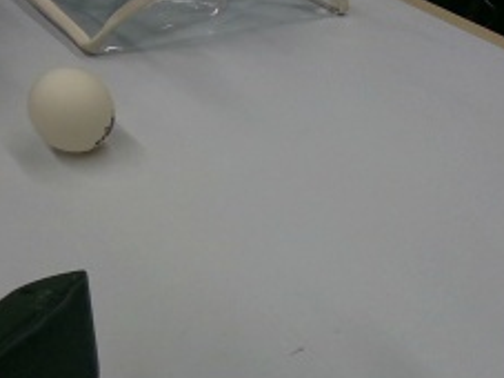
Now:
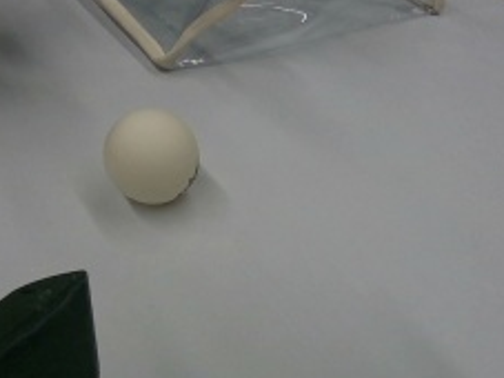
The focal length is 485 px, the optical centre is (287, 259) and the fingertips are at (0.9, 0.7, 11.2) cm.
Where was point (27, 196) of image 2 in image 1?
out of view
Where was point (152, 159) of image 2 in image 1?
[70, 109]
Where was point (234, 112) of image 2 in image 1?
[153, 86]
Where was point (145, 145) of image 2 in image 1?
[64, 97]
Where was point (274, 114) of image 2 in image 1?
[189, 88]
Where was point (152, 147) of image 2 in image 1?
[70, 99]
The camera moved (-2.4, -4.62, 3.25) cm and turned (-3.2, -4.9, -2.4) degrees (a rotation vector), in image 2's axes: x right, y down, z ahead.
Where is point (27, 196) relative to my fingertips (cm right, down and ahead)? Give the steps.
In image 1: out of view, so can't triangulate
Estimated depth ~ 21.3 cm
Right of the camera = (x - centre x) * depth / focal length = (27 - 287) * 21.3 / 485 = -11.4 cm
Down from the camera = (y - centre y) * depth / focal length = (196 - 259) * 21.3 / 485 = -2.8 cm
Offset = (right, down, depth) - fingertips = (-11.4, -2.8, 21.3) - (0.9, 0.7, 11.2) = (-12.3, -3.5, 10.1) cm
Between the fingers? no
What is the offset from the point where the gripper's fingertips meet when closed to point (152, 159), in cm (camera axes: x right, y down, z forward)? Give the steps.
In image 1: (70, 109)
Lens distortion: small
Without the rotation = (70, 109) rotated by (3.2, 4.9, 2.4) degrees = (121, 76)
Shift in y = 76 - 159 = -83 px
Pixels from centre = 76 - 259 = -183 px
Depth = (focal length * move down - pixels from centre * move ahead) / shift = (485 * (-4.62) - (-183) * 3.25) / (-83) = (-2240.7 - (-594.75)) / (-83) = -1645.95 / (-83) = 19.8 cm
Right of the camera = (x - centre x) * depth / focal length = (152 - 287) * 19.8 / 485 = -5.5 cm
Down from the camera = (y - centre y) * depth / focal length = (159 - 259) * 19.8 / 485 = -4.1 cm
Offset = (right, down, depth) - fingertips = (-5.5, -4.1, 19.8) - (0.9, 0.7, 11.2) = (-6.4, -4.8, 8.6) cm
Between the fingers? no
